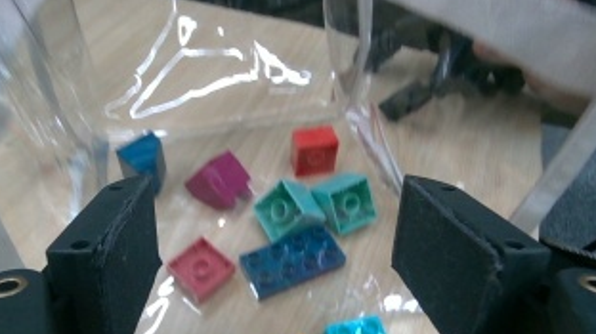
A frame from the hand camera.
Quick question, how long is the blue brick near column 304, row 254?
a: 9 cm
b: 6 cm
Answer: b
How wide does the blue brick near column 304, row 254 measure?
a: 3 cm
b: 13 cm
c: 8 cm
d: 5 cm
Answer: a
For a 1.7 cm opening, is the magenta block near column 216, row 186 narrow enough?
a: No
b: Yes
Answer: a
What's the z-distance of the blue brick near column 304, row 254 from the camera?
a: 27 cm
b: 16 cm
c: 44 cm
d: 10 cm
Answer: a
